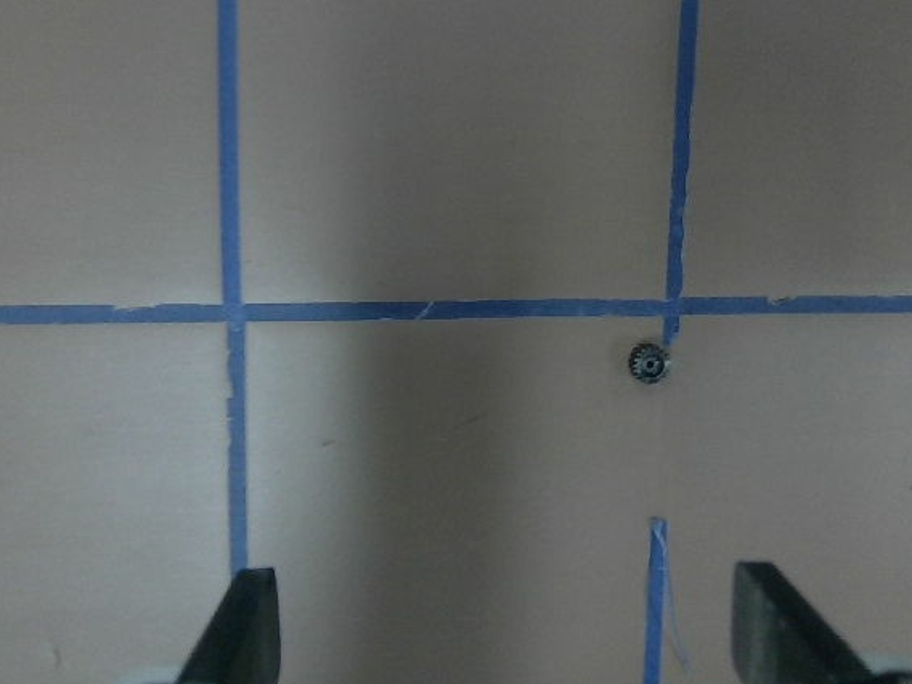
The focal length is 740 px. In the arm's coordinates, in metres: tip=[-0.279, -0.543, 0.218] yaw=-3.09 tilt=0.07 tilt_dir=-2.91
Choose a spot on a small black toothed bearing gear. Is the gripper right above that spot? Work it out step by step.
Small black toothed bearing gear: pixel (651, 358)
Where the gripper would land: (435, 370)
Gap right in the image ≈ 0.121 m
Gap up in the image ≈ 0.003 m
Image right, in the arm's axes = (cos(yaw), sin(yaw)) = (cos(-3.09), sin(-3.09)) = (-0.999, -0.052)
Image up, in the arm's axes = (-sin(yaw), cos(yaw)) = (0.052, -0.999)
Move = gap right * image right + gap up * image up = 0.121 * (-0.999, -0.052) + 0.003 * (0.052, -0.999) = (-0.121, -0.009) m
Target = tip + move = (-0.279, -0.543) + (-0.121, -0.009) = (-0.400, -0.552) m
Distance to move = sqrt((-0.121)^2 + (-0.009)^2) = 0.121 m
Lined up (within 0.02 m)? 0.121 >= 0.02, so no
